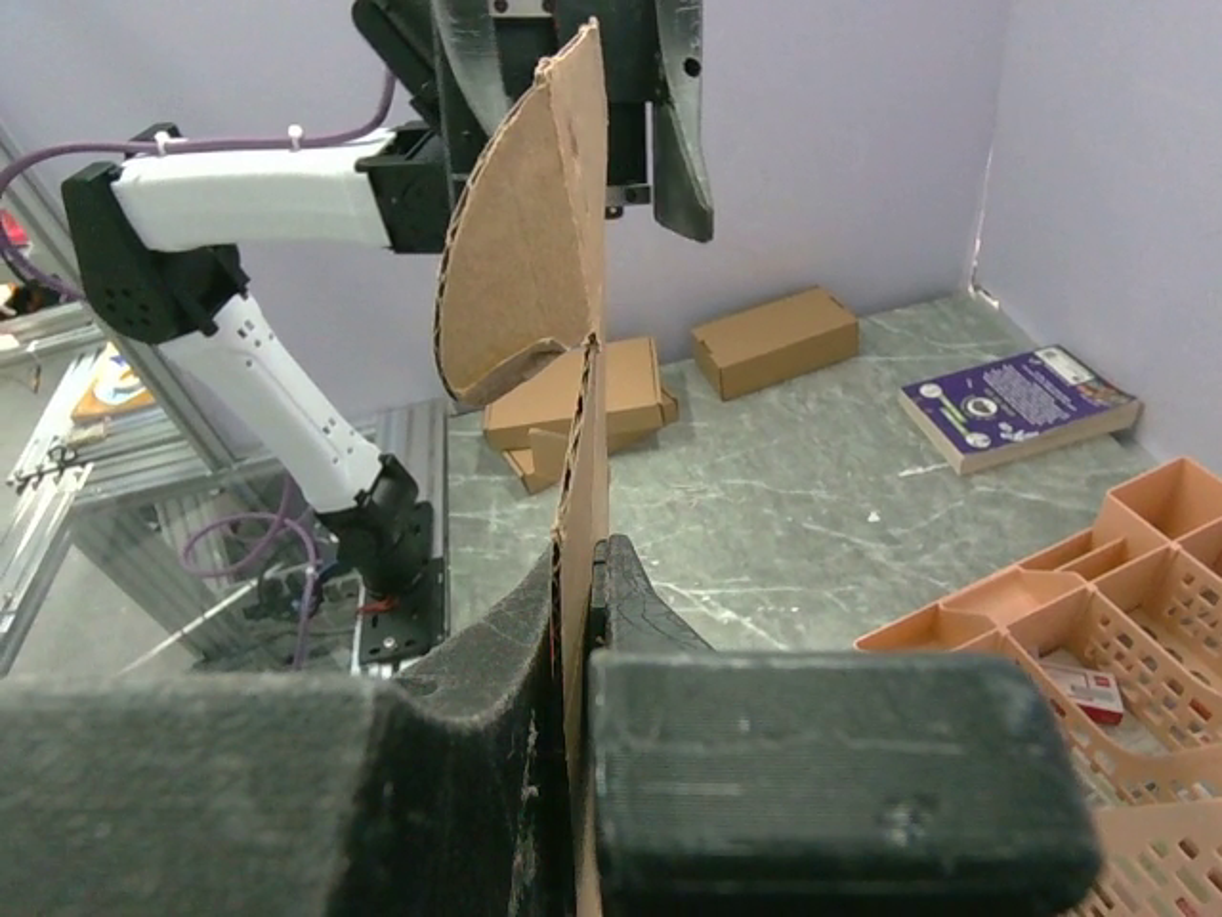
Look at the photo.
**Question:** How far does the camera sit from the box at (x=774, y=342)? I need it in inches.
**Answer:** Roughly 35.1 inches.

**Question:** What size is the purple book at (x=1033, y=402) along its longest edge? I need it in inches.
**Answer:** Roughly 8.0 inches.

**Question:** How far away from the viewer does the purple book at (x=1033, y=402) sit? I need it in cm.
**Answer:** Roughly 79.4 centimeters.

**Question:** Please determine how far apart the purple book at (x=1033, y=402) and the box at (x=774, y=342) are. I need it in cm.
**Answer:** Roughly 28.7 centimeters.

